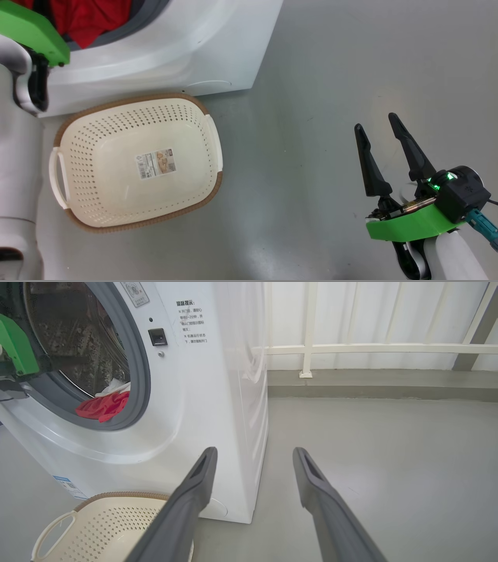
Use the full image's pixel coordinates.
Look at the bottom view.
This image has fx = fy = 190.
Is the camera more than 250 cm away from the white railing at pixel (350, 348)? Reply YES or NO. NO
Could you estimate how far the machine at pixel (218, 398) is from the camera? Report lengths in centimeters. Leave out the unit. 27.8
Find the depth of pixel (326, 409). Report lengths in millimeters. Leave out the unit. 967
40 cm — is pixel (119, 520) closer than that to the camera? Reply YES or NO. NO
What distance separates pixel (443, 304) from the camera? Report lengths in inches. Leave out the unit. 33.9
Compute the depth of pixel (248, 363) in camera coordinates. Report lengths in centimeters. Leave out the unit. 38.1
